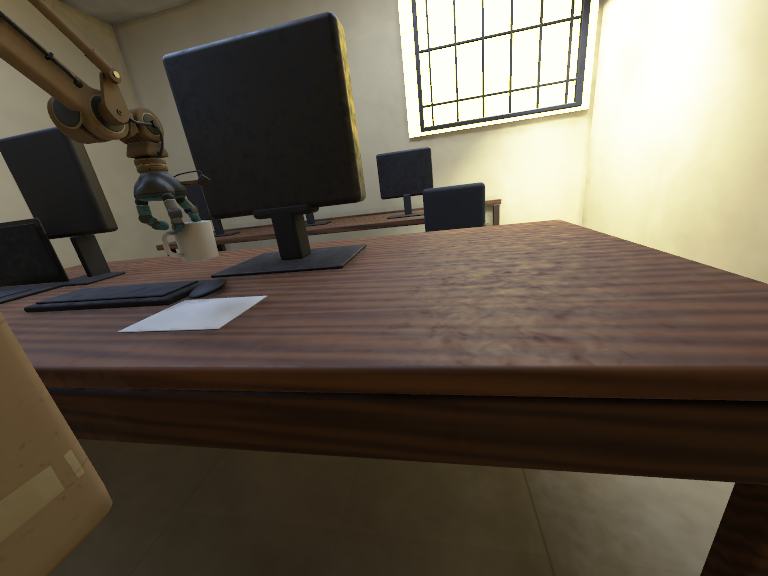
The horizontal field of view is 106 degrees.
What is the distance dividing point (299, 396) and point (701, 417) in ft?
1.783

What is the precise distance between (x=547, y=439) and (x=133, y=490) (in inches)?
59.75

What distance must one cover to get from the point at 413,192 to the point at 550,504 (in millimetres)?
2125

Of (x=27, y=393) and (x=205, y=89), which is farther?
(x=205, y=89)

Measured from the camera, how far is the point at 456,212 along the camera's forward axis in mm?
2054

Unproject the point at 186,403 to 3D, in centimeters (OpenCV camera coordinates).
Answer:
(-35.2, 20.6, 51.5)

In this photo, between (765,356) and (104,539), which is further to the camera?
(104,539)

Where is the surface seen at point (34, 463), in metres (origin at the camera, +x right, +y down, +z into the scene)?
(-0.336, 0.169, 0.278)

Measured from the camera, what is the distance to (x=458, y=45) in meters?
2.647

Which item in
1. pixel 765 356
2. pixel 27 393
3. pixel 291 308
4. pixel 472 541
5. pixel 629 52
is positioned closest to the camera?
pixel 27 393

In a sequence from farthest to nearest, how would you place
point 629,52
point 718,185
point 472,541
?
1. point 629,52
2. point 718,185
3. point 472,541

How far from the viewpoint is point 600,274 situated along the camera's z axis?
67.1cm

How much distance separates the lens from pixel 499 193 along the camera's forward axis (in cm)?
303.3

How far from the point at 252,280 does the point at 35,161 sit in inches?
48.17

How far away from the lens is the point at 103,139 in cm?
56.8

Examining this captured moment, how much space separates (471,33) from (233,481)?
365.0cm

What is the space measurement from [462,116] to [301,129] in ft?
7.813

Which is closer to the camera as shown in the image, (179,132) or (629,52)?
(629,52)

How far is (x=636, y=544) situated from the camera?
782mm

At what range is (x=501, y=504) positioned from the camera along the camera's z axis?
91.8cm

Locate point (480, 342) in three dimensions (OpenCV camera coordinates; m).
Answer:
(0.153, 0.086, 0.458)

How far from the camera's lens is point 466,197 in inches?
79.10

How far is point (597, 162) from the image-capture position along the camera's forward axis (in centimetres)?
263.9
